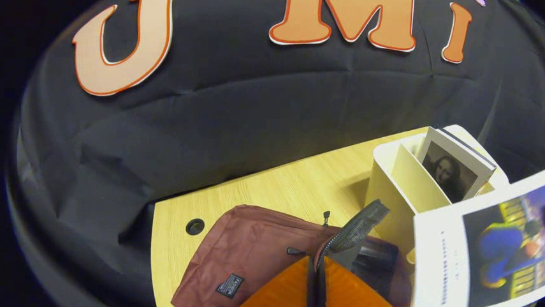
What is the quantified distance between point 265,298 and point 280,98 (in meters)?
0.436

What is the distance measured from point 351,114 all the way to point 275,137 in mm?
227

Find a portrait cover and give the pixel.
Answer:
(453, 166)

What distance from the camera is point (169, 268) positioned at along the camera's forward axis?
0.392m

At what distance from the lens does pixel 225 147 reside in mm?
513

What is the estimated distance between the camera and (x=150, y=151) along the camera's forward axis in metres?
0.444

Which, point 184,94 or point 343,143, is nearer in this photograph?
point 184,94

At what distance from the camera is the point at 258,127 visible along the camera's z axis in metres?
0.497

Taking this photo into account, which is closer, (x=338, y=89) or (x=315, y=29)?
(x=315, y=29)

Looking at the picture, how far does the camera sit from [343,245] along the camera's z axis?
0.462 feet

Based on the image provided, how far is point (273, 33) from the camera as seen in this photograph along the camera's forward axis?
1.087 feet

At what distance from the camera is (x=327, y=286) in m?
0.084

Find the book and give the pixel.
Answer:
[502,244]

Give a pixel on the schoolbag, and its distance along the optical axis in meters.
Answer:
(247,254), 0.308 meters

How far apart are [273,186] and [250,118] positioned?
23.4 centimetres

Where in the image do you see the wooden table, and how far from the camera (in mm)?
(278,184), 581 mm

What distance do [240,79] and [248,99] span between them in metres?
0.058

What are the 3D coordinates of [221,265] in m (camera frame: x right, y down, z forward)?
(-0.097, 0.211, 0.293)

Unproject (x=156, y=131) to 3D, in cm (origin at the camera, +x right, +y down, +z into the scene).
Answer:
(-26.9, -6.5, 41.5)

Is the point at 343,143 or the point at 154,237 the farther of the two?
the point at 343,143

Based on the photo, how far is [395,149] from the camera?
1.256 ft
